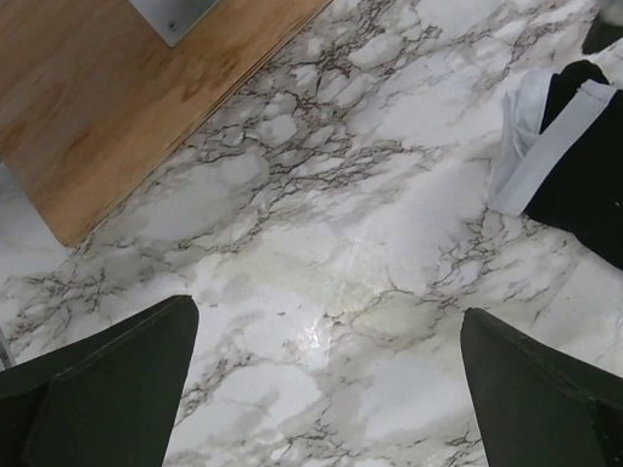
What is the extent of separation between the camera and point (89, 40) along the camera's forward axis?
41.5 cm

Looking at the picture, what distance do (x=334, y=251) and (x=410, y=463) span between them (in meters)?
0.156

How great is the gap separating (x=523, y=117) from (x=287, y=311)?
21.5 cm

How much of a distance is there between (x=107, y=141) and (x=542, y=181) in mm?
329

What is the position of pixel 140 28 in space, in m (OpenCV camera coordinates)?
(-0.138, -0.166, 0.403)

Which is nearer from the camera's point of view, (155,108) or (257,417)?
(257,417)

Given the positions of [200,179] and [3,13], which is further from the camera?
[3,13]

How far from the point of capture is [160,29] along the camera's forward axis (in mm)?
395

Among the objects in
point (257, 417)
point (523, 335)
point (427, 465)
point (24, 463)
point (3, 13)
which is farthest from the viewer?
point (3, 13)

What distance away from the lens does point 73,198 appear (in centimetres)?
39.8

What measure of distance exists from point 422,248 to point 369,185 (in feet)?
0.197

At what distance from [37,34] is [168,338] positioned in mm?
412

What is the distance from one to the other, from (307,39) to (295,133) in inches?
2.96

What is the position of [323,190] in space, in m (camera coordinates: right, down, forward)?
(0.009, -0.032, 0.355)

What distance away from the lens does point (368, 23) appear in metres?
0.366

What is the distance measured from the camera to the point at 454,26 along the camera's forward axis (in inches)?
13.71

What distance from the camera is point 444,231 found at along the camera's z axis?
32.7 centimetres

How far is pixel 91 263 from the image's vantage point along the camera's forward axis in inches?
15.67

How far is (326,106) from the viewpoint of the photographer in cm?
36.5

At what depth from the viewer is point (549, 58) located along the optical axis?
32.7cm

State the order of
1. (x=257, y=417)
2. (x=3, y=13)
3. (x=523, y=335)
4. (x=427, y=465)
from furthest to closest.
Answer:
1. (x=3, y=13)
2. (x=257, y=417)
3. (x=427, y=465)
4. (x=523, y=335)

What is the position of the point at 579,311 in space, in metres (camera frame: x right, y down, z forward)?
(0.174, 0.051, 0.296)
